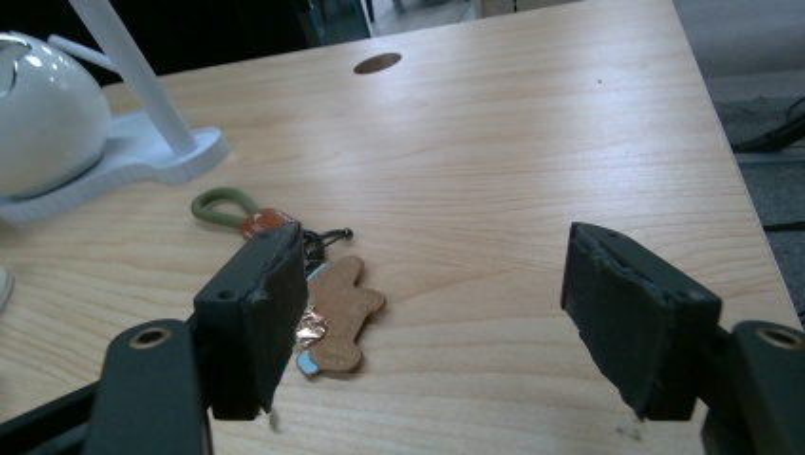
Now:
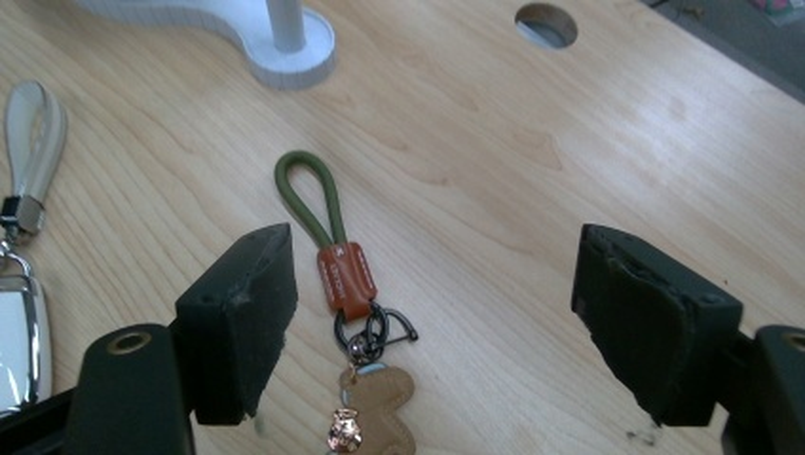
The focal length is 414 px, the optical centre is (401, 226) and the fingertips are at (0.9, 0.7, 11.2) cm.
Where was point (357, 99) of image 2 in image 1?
[252, 155]
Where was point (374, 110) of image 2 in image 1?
[268, 152]
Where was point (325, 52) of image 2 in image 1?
[214, 139]
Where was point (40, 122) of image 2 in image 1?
out of view
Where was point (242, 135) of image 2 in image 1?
[164, 214]
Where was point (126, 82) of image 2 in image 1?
[64, 236]
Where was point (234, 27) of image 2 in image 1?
[142, 162]
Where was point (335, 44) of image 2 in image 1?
[221, 134]
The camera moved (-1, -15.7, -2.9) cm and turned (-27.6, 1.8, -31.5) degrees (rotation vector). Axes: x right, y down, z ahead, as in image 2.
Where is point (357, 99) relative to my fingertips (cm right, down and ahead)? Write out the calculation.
Same point in image 1: (252, 155)
Lens distortion: small
Without the rotation = (252, 155) rotated by (27.6, -1.8, 31.5) degrees = (334, -185)
Disparity in y = -185 - 99 = -284 px
Pixels from centre = -185 - 226 = -411 px
Depth = (focal length * move down - pixels from centre * move ahead) / disparity = (414 * (-15.7) - (-411) * (-2.9)) / (-284) = (-6499.8 - 1191.9) / (-284) = -7691.7 / (-284) = 27.1 cm
Right of the camera = (x - centre x) * depth / focal length = (357 - 401) * 27.1 / 414 = -2.9 cm
Down from the camera = (y - centre y) * depth / focal length = (99 - 226) * 27.1 / 414 = -8.3 cm
From the fingertips = (right, down, depth) - fingertips = (-2.9, -8.3, 27.1) - (0.9, 0.7, 11.2) = (-3.8, -9.0, 15.9) cm
Would closing now pinch that exact spot? no
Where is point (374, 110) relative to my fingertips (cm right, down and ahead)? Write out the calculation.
Same point in image 1: (268, 152)
Lens distortion: small
Without the rotation = (268, 152) rotated by (27.6, -1.8, 31.5) degrees = (354, -176)
Disparity in y = -176 - 110 = -286 px
Pixels from centre = -176 - 226 = -402 px
Depth = (focal length * move down - pixels from centre * move ahead) / disparity = (414 * (-15.7) - (-402) * (-2.9)) / (-286) = (-6499.8 - 1165.8) / (-286) = -7665.6 / (-286) = 26.8 cm
Right of the camera = (x - centre x) * depth / focal length = (374 - 401) * 26.8 / 414 = -1.7 cm
Down from the camera = (y - centre y) * depth / focal length = (110 - 226) * 26.8 / 414 = -7.5 cm
From the fingertips = (right, down, depth) - fingertips = (-1.7, -7.5, 26.8) - (0.9, 0.7, 11.2) = (-2.6, -8.2, 15.6) cm
Would closing now pinch that exact spot? no
